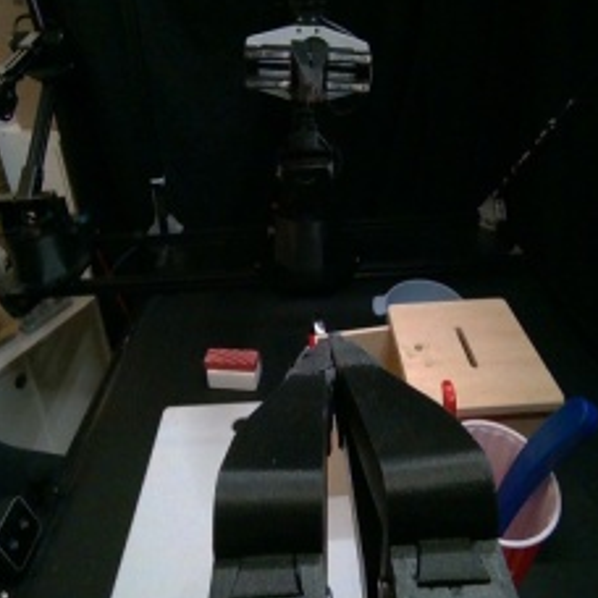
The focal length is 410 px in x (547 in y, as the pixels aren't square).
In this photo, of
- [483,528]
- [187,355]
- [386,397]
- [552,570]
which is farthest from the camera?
[187,355]

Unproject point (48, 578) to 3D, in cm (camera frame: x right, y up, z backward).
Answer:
(-24.1, -20.2, -39.6)

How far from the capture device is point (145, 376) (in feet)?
1.960

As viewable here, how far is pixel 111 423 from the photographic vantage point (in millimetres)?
535

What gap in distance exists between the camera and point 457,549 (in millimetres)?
69

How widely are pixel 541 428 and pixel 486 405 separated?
0.071 m

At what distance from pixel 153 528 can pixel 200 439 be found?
0.101 meters

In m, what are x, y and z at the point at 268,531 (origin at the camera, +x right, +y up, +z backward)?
(-0.005, -0.030, -0.070)

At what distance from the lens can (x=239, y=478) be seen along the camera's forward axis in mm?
73

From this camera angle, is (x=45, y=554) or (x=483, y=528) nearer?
(x=483, y=528)

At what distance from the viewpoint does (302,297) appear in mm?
735

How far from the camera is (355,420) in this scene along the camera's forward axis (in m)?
0.100

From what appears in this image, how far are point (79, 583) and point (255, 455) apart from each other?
41.4 centimetres

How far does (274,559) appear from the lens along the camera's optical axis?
2.74 inches

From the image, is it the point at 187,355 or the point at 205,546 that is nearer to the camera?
the point at 205,546

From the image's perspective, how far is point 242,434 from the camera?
8.3 centimetres

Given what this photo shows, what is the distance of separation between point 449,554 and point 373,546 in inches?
1.42

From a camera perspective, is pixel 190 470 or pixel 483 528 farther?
pixel 190 470

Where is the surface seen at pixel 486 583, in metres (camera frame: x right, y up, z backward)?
(0.031, -0.035, -0.065)

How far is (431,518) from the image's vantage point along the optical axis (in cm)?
6.9

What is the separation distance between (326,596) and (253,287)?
0.703 m

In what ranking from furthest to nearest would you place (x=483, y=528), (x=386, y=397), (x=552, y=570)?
(x=552, y=570)
(x=386, y=397)
(x=483, y=528)
